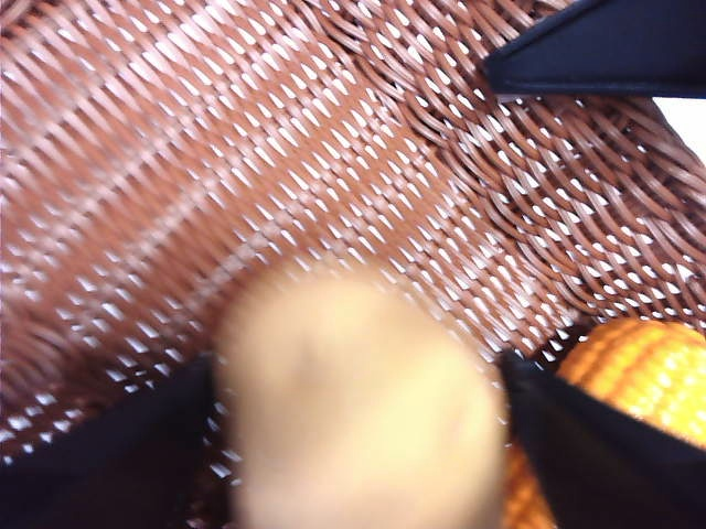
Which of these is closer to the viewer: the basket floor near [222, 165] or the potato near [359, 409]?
The potato
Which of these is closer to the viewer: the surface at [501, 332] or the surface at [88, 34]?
The surface at [88, 34]
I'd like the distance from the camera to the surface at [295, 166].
17.5 cm
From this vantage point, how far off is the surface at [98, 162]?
16.3 cm
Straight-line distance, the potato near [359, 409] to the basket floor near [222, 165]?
10.2 cm
